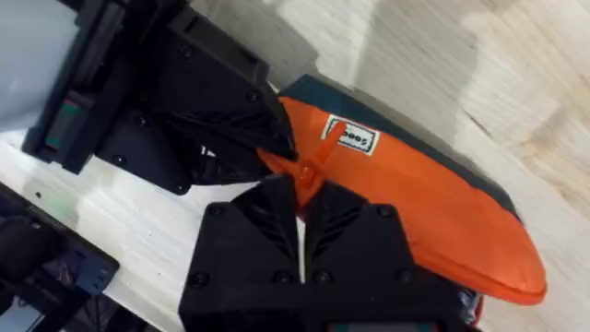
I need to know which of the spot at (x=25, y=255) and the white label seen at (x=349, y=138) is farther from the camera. the spot at (x=25, y=255)
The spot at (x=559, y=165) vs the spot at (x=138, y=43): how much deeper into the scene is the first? 11.6cm
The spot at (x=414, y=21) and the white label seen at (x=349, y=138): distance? 9.4cm
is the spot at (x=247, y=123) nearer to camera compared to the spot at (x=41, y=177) yep
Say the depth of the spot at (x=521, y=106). 24.4cm
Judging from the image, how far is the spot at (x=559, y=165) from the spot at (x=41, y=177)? 49.3cm
